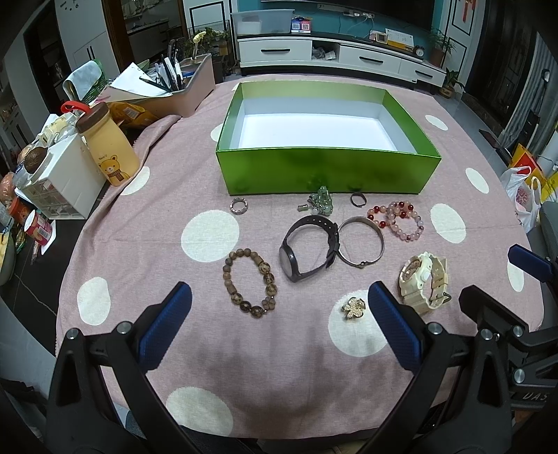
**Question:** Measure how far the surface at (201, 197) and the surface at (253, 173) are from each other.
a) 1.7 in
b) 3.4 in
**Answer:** b) 3.4 in

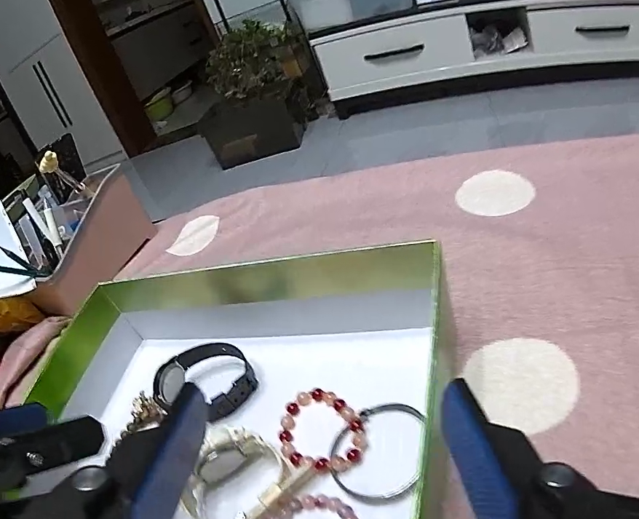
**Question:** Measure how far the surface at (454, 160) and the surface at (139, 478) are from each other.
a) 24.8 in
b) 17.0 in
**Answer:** b) 17.0 in

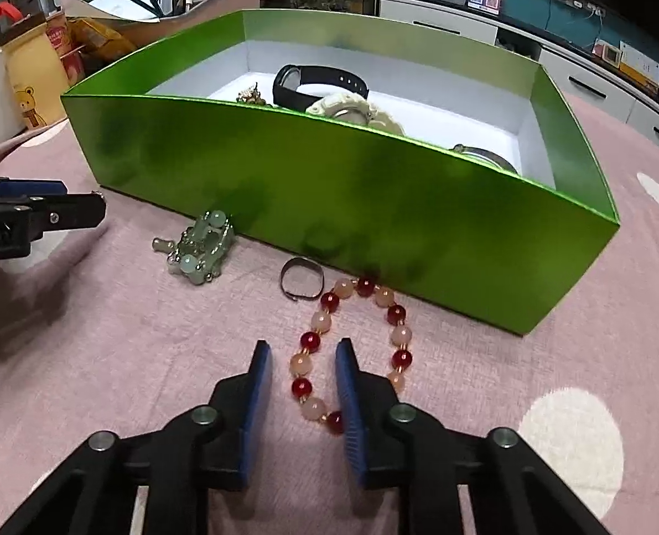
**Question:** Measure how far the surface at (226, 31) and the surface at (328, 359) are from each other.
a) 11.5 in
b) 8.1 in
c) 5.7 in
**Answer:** a) 11.5 in

